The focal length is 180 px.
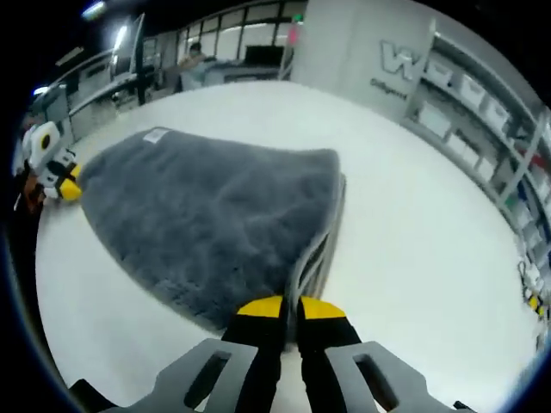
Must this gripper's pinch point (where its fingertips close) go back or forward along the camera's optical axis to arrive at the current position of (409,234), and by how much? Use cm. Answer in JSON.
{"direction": "forward", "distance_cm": 6.6}

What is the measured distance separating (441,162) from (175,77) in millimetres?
4444

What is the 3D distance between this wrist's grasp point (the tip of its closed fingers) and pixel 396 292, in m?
0.093

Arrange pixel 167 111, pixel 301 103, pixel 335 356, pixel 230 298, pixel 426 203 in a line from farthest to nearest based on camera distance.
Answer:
pixel 301 103 → pixel 167 111 → pixel 426 203 → pixel 230 298 → pixel 335 356

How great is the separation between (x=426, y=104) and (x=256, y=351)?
226.1cm

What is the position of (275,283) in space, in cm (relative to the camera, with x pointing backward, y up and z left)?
(-11.1, -4.4, 0.8)

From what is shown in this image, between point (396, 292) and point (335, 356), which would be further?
point (396, 292)

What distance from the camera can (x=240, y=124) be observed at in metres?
0.310

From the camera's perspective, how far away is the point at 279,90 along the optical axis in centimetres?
61.0

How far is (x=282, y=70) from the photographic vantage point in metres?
2.047

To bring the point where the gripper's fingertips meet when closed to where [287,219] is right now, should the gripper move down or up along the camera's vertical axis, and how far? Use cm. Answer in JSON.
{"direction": "up", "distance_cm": 5.2}

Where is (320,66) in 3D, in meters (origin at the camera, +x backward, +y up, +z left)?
(-1.902, 2.069, -0.452)

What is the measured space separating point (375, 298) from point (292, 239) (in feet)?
0.302

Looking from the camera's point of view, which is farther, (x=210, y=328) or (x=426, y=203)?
(x=426, y=203)

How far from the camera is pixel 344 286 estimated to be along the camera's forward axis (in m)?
0.139

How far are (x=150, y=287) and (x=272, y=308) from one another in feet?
0.312

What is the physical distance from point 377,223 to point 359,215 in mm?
24

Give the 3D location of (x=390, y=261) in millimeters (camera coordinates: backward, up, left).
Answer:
(-162, -48, -104)

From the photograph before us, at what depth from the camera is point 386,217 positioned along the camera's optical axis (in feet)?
0.674

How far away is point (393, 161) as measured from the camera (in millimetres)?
333

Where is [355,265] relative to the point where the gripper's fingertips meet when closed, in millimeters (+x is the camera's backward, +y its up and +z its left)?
(-26, 10, -49)

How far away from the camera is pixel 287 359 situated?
0.314 ft

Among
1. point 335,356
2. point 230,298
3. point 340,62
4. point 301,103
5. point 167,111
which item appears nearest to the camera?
point 335,356

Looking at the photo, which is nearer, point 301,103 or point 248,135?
point 248,135

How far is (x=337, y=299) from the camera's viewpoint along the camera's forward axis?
0.130 meters

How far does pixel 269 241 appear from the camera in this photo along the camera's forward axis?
4.77 inches

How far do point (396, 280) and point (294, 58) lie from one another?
2.949m
